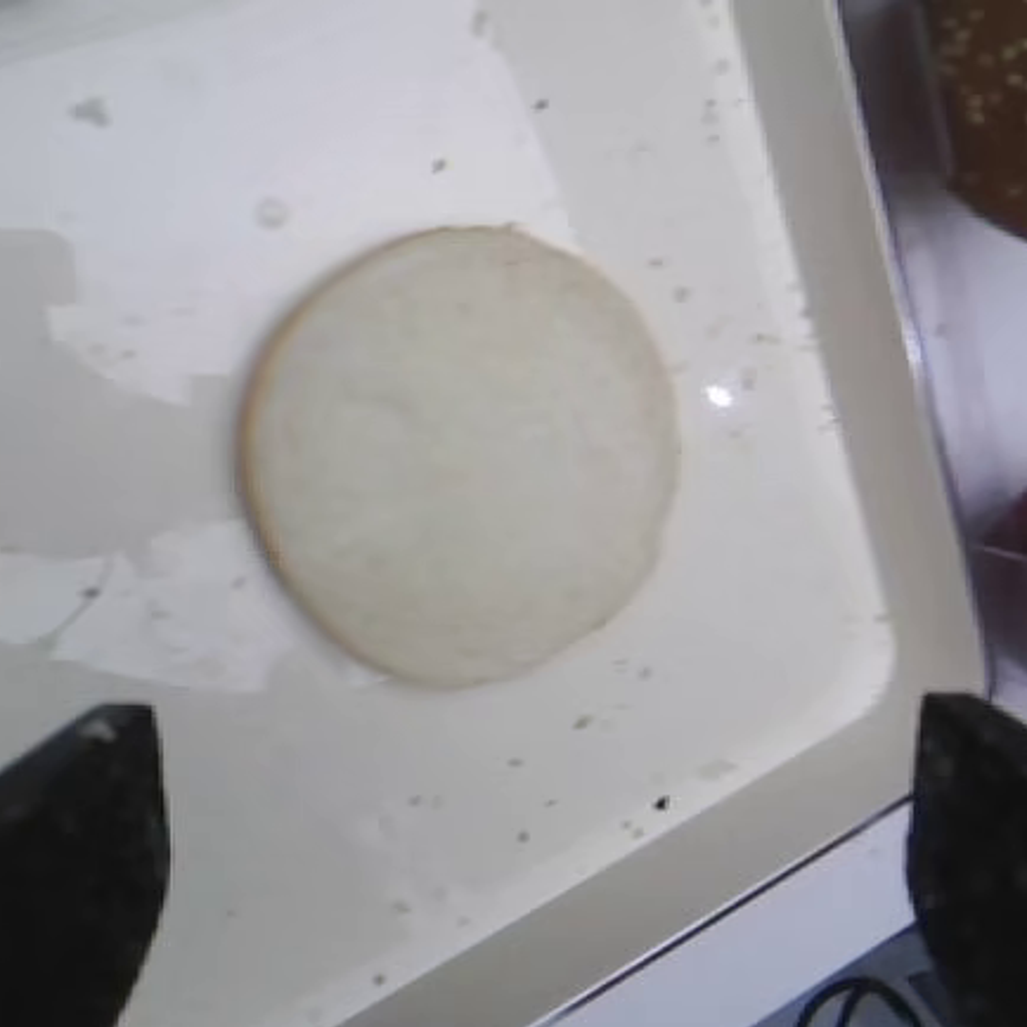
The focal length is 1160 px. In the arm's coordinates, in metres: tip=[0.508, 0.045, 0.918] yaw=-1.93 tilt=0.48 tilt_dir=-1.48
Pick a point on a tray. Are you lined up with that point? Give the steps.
Tray: at (53, 211)
Where the gripper would land: (258, 554)
Error right in the image ≈ -0.034 m
Error up in the image ≈ 0.066 m
Image right, in the arm's axes = (cos(yaw), sin(yaw)) = (cos(-1.93), sin(-1.93)) = (-0.352, -0.936)
Image up, in the arm's axes = (-sin(yaw), cos(yaw)) = (0.936, -0.352)
Move = error right · image right + error up · image up = -0.034 · (-0.352, -0.936) + 0.066 · (0.936, -0.352) = (0.074, 0.009) m
Target = tip + move = (0.508, 0.045) + (0.074, 0.009) = (0.582, 0.054) m
Distance to move = √(0.074² + 0.009²) = 0.075 m
Lined up (within 0.02 m)? 0.075 ≥ 0.02, so no
